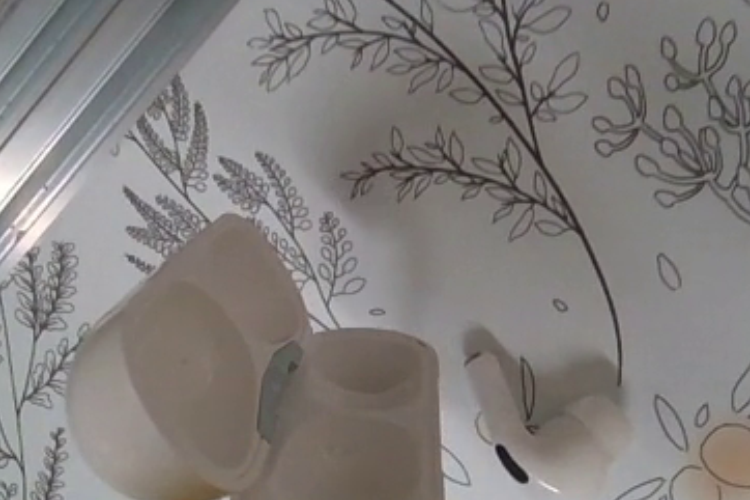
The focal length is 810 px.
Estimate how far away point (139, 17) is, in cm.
17.9
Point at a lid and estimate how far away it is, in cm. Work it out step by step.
Pixel: (175, 378)
Endpoints: (129, 297), (268, 448)
Apparent size = √((268 − 129)² + (448 − 297)²) = 205 px
Physical size ≈ 2.2 cm
Depth = focal length × physical size ÷ apparent size = 810 × 2.2 ÷ 205 = 8.7 cm
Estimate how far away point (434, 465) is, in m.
0.087
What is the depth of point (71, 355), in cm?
17.5
